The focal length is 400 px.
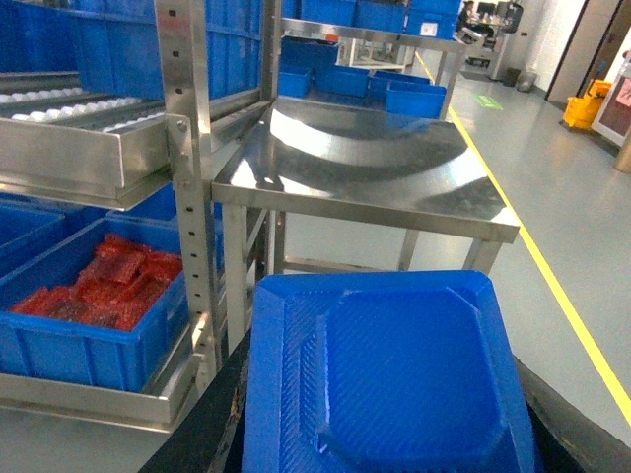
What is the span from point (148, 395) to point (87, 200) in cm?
45.4

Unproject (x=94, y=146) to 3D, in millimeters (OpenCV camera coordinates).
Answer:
(-284, -124, 489)

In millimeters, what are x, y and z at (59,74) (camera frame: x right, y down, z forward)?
(-657, -429, 985)

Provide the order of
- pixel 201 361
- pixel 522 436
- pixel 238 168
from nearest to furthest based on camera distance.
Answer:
pixel 522 436 < pixel 238 168 < pixel 201 361

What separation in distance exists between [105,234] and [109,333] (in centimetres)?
51.5

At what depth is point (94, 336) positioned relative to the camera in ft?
2.374

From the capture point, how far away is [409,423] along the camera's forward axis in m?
0.061

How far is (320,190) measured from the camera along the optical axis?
72.3 centimetres

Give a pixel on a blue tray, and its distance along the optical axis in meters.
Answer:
(394,375), 0.064 meters

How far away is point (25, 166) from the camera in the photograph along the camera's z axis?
1.665 feet

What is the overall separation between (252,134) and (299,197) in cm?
31.1

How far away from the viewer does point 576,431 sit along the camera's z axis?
6.3 cm

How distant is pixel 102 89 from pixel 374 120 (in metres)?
0.700

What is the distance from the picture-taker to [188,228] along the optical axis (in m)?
0.706

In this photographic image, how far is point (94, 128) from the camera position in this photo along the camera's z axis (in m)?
0.769

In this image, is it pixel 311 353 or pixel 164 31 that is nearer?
pixel 311 353

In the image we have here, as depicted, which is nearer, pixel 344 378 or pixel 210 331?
pixel 344 378

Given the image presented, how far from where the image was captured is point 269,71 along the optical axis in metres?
1.147
